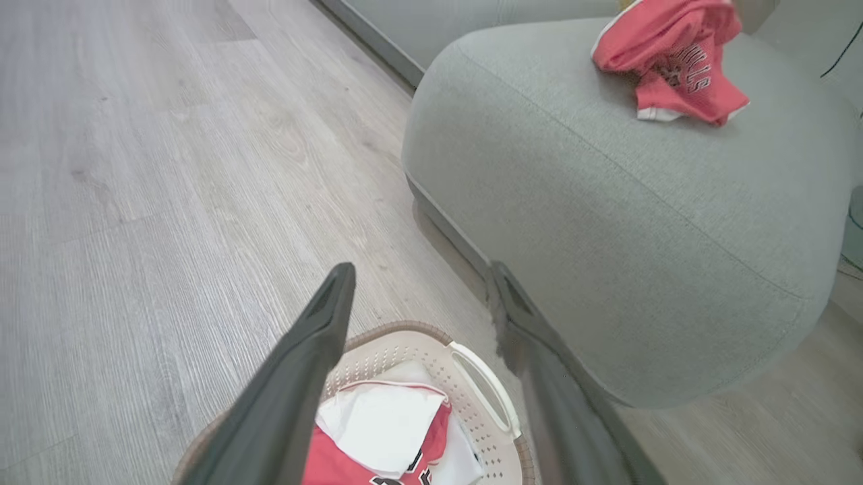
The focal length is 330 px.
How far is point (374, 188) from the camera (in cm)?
70.5
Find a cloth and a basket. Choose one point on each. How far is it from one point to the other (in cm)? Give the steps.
Cloth: at (375, 418), depth ~ 35.6 cm
Basket: at (406, 341), depth ~ 38.8 cm
Gap across the image ~ 8.1 cm
Depth gap = 38.8 - 35.6 = 3.2 cm
Total distance = sqrt(gap across the image**2 + depth gap**2) = sqrt(8.1**2 + 3.2**2) = 8.7 cm
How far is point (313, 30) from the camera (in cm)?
109.7
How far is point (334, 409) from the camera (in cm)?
35.5
